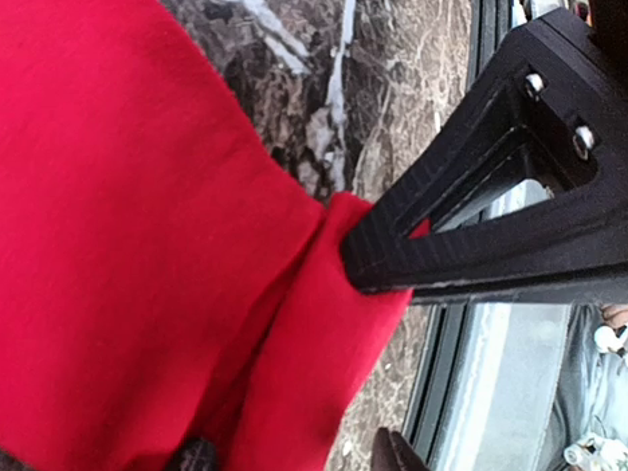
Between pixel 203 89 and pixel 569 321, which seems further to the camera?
pixel 569 321

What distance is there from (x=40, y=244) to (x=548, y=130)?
11.2 centimetres

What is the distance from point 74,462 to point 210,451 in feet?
0.089

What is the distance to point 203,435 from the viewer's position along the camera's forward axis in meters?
0.091

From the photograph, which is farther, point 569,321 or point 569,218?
point 569,321

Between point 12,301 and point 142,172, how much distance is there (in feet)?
0.106

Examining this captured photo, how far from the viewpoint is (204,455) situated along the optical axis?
82 mm

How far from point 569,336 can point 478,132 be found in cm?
85.7

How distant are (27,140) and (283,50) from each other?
0.070 metres

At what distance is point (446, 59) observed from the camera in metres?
0.195

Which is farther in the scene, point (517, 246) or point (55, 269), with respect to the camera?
point (517, 246)

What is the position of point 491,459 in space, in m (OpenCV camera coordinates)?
(0.137, 0.172, 0.308)

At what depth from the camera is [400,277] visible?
102 millimetres

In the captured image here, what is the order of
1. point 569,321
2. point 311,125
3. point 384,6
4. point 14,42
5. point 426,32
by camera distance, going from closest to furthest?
point 14,42 < point 311,125 < point 384,6 < point 426,32 < point 569,321

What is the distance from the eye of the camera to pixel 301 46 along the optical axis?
11.6cm

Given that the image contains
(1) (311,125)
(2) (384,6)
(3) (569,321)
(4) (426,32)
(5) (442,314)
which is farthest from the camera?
(3) (569,321)

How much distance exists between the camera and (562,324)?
1.691ft

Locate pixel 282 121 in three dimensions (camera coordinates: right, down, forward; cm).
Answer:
(-0.8, -2.8, 11.2)

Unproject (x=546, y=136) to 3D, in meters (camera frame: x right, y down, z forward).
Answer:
(0.060, -0.024, 0.106)

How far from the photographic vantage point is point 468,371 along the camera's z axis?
233 mm

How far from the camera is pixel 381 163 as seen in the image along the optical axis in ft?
0.496

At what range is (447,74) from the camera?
0.196m

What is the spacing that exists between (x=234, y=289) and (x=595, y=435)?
0.983m
